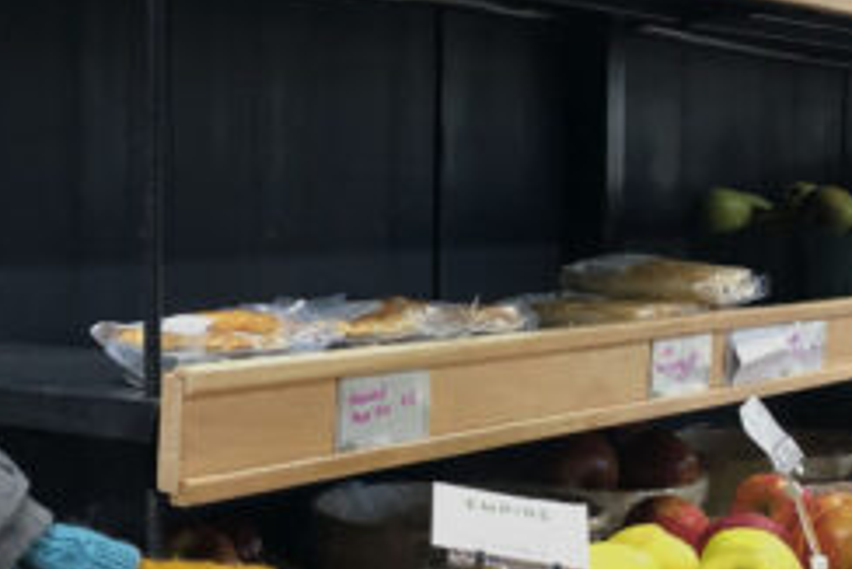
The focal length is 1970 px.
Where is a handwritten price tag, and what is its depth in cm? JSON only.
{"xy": [511, 528], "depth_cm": 138.6}
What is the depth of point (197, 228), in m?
1.796
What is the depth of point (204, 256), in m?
1.804
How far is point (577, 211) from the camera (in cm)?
221.8
